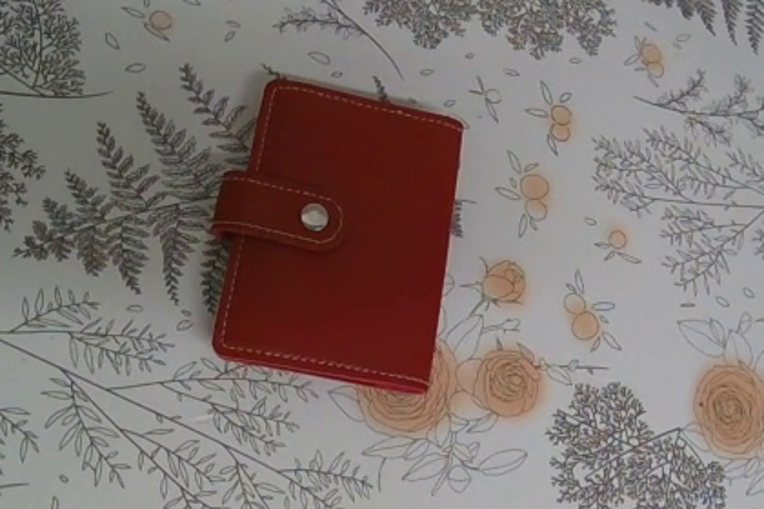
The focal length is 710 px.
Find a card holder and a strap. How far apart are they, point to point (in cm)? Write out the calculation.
Card holder: pixel (339, 235), depth ~ 24.5 cm
Strap: pixel (281, 213), depth ~ 23.9 cm
Offset in the image plane ~ 2.0 cm
Depth offset = 24.5 - 23.9 = 0.6 cm
Total distance = sqrt(offset in the image plane**2 + depth offset**2) = sqrt(2.0**2 + 0.6**2) = 2.1 cm
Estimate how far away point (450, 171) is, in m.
0.265
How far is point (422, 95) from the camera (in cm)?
28.6
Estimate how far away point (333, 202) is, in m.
0.244
